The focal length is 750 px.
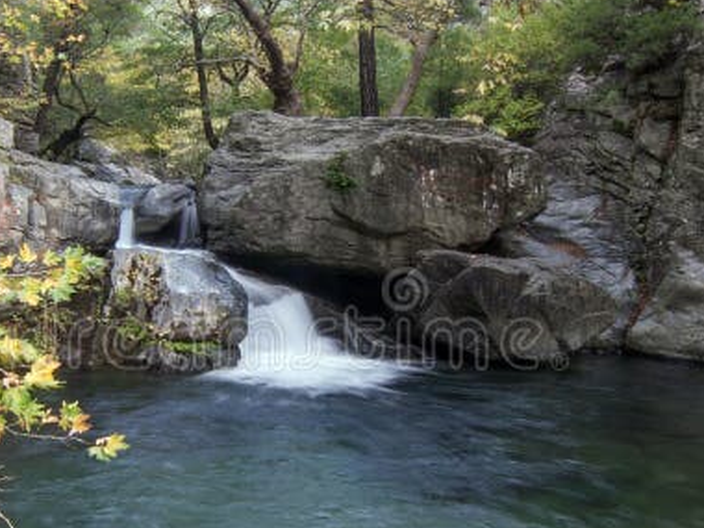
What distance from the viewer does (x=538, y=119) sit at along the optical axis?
1947cm

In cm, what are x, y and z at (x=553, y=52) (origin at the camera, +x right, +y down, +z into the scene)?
(474, -500, 1885)

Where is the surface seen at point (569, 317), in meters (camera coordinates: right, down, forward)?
(3.89, 1.00, 13.92)

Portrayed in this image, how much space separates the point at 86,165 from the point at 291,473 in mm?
15467

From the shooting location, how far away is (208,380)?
458 inches

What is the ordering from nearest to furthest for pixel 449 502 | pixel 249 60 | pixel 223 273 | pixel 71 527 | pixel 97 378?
pixel 71 527 → pixel 449 502 → pixel 97 378 → pixel 223 273 → pixel 249 60

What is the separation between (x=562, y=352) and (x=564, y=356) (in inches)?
3.2

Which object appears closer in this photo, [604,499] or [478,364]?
[604,499]

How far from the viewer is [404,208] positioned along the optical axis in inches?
556

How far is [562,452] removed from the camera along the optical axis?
877 centimetres

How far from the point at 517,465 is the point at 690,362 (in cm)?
767

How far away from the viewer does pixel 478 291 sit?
44.2 ft

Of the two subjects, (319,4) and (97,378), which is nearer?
(97,378)

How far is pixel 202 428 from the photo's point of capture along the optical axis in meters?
9.09

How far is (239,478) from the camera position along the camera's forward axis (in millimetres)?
7454

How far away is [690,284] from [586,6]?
6.70 meters

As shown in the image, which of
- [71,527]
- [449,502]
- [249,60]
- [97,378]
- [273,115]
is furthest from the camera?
[249,60]

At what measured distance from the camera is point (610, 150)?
17675 millimetres

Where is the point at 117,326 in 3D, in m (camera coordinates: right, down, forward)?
(-3.94, 1.06, 12.23)

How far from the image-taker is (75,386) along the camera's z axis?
1078 cm

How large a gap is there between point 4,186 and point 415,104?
43.0ft

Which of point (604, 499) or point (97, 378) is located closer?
point (604, 499)

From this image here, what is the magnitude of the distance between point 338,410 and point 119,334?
13.7 feet
